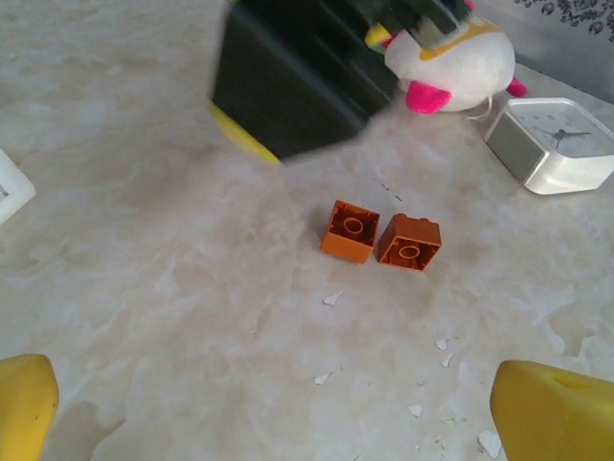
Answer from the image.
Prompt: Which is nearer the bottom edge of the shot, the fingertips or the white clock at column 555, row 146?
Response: the fingertips

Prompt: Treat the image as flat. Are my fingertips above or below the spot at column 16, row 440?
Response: above

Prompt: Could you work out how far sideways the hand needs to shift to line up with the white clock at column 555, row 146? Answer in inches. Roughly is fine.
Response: 9 to the right

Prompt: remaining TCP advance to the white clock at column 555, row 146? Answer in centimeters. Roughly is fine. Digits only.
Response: 28

